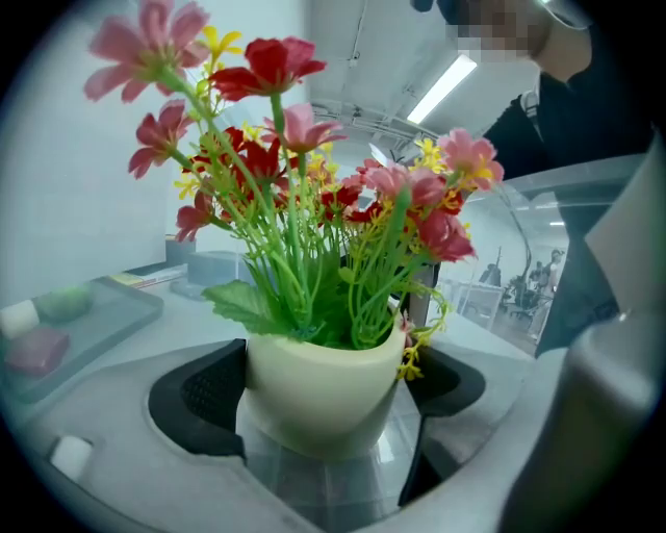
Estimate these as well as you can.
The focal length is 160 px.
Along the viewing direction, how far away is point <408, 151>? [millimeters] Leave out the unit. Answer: 2361
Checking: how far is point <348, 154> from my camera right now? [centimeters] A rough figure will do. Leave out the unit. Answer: 276
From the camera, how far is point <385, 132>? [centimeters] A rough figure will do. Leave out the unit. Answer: 229
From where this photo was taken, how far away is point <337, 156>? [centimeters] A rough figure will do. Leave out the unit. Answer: 275
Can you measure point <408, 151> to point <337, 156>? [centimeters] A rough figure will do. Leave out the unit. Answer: 135
